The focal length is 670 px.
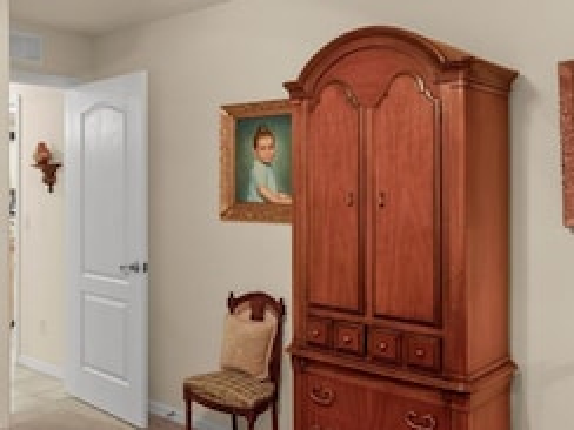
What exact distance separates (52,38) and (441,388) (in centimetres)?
326

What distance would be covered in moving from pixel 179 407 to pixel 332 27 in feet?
8.18

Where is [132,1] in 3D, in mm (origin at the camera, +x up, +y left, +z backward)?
(1273, 915, -3824)

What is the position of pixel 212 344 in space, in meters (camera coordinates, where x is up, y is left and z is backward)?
(-0.78, 0.48, -4.16)

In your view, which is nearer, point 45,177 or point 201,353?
point 201,353

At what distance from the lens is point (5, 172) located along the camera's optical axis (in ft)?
10.6

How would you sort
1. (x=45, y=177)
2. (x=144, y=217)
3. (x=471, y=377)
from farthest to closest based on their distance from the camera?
(x=45, y=177) → (x=144, y=217) → (x=471, y=377)

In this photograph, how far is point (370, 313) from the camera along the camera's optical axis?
2961 millimetres

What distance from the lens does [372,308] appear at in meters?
2.96

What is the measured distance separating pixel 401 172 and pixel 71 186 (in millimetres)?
2555

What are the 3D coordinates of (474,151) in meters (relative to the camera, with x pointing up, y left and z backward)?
(0.26, -0.68, -2.81)

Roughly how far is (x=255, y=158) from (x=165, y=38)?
3.50ft

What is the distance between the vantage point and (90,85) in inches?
169

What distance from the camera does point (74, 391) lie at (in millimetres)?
4627

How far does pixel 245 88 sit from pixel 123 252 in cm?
129

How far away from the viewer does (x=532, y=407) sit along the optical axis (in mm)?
3142

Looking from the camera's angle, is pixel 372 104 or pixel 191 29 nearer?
pixel 372 104

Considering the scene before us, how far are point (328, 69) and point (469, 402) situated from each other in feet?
4.69

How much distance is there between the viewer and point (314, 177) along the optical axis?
3104 millimetres

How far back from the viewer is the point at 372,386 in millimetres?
2964

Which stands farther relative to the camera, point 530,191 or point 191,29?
point 191,29

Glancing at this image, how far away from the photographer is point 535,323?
10.2 feet

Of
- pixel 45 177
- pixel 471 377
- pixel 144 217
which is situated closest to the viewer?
pixel 471 377
